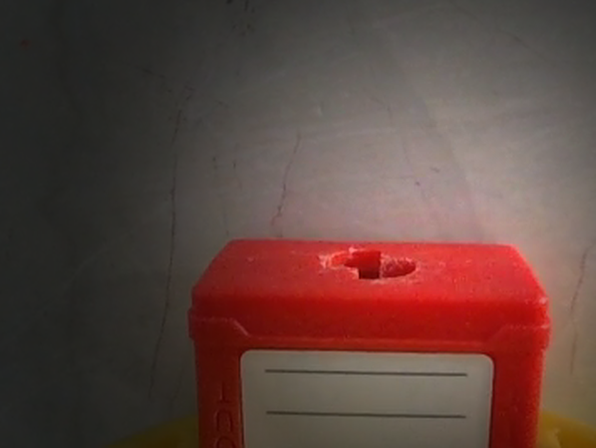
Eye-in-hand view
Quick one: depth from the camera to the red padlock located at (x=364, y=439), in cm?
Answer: Around 7.2 centimeters
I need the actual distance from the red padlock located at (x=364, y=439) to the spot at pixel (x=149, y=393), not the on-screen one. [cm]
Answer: Around 4.1 centimeters
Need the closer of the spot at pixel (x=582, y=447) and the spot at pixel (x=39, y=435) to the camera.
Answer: The spot at pixel (x=582, y=447)
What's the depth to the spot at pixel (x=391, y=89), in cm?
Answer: Around 8.4 centimeters
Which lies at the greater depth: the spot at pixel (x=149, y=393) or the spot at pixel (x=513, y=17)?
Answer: The spot at pixel (x=149, y=393)
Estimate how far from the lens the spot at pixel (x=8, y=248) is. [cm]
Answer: Around 9.9 centimeters
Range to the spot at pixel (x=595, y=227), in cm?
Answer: Around 8.4 centimeters
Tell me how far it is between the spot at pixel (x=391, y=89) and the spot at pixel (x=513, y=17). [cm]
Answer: Around 1.8 centimeters
